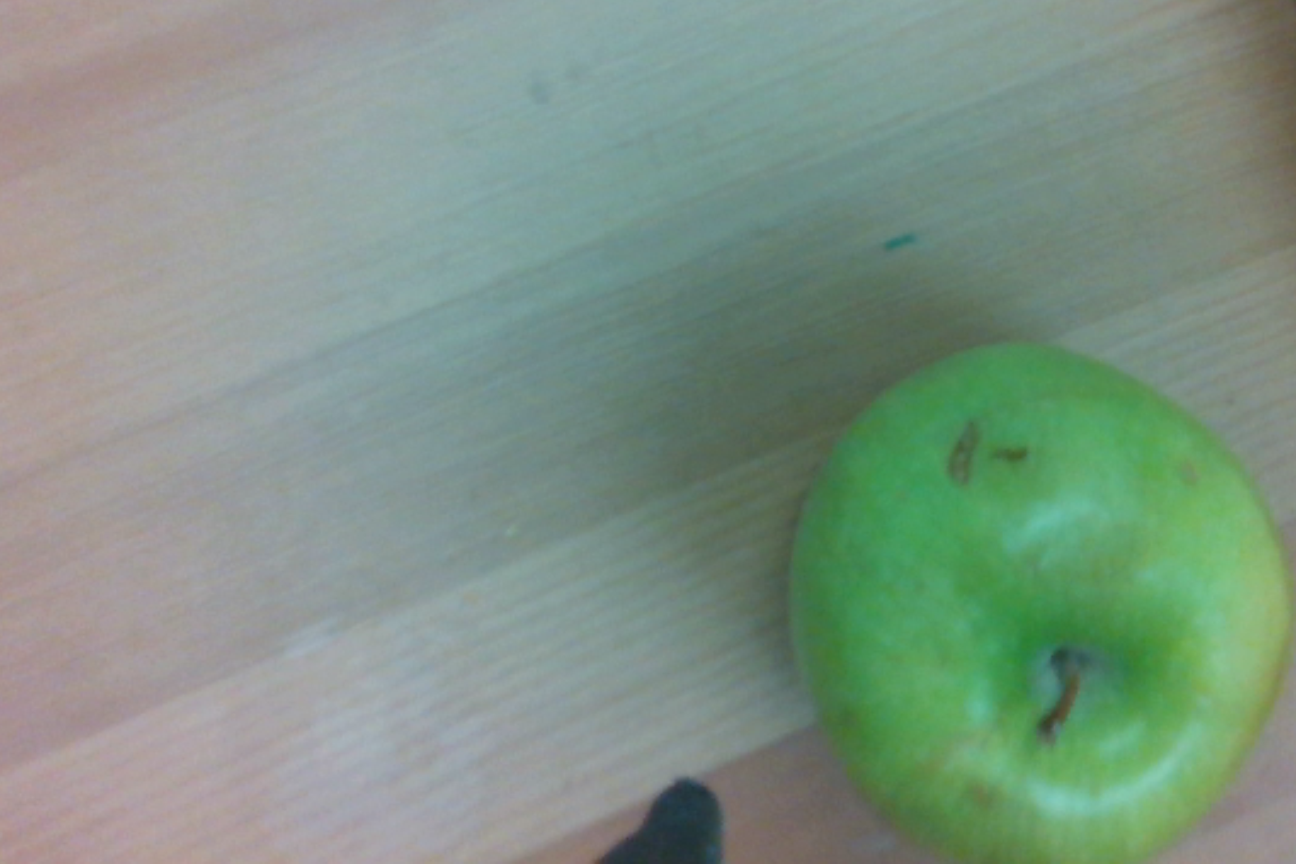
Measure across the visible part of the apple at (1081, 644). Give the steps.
True span ≈ 6.1 cm
Edge pixels: (819, 477), (1249, 751)
Span in pixels = sqrt((1249 - 819)^2 + (751 - 477)^2) = 510 px
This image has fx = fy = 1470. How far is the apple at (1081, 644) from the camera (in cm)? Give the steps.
Depth = focal length * true span / span in pixels = 1470 * 6.1 / 510 = 17.6 cm
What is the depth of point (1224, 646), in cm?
17.5
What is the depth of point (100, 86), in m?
0.218
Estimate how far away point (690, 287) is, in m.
0.225
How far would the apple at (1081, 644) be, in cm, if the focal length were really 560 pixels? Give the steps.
Depth = focal length * true span / span in pixels = 560 * 6.1 / 510 = 6.7 cm
